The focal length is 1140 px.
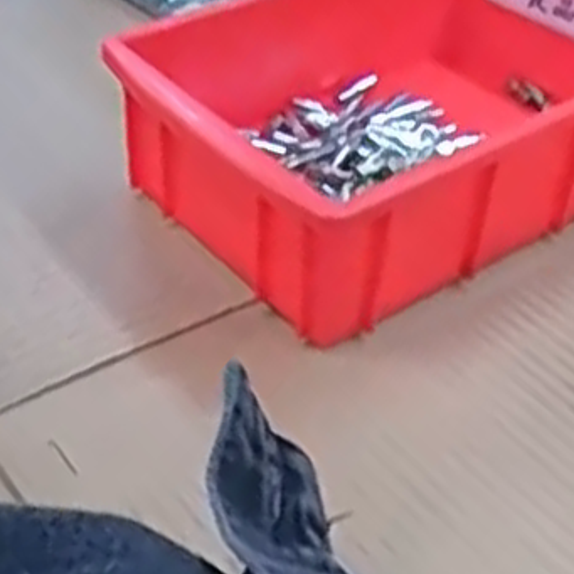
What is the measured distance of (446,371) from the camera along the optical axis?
0.381 m

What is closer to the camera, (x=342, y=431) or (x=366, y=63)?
(x=342, y=431)

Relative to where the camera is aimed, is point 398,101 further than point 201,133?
Yes

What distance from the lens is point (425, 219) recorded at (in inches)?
14.49

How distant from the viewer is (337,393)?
0.370 meters

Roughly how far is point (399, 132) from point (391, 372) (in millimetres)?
118

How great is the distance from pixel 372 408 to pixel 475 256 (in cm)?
7.6

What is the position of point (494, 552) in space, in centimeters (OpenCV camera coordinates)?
(5.7, 7.2, 32.1)

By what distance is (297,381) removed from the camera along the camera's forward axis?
0.372 metres

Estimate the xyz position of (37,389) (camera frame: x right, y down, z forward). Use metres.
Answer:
(-0.081, 0.033, 0.370)

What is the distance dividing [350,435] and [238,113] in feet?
0.563

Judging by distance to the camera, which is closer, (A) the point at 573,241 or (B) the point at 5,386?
(B) the point at 5,386

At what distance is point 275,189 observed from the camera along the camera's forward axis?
1.169 ft

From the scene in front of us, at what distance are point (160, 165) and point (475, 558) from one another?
0.184 meters

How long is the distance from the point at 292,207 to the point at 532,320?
10.3 centimetres

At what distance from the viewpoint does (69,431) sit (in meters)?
0.359

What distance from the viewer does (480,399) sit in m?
0.368

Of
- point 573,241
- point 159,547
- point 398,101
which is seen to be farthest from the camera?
point 398,101

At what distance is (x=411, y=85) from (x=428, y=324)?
0.153 m

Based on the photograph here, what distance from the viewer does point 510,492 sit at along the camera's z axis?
339mm

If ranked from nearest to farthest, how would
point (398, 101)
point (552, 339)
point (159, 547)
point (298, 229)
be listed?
point (159, 547)
point (298, 229)
point (552, 339)
point (398, 101)

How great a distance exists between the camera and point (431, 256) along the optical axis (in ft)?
1.278

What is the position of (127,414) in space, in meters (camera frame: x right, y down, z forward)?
(-0.052, 0.041, 0.370)
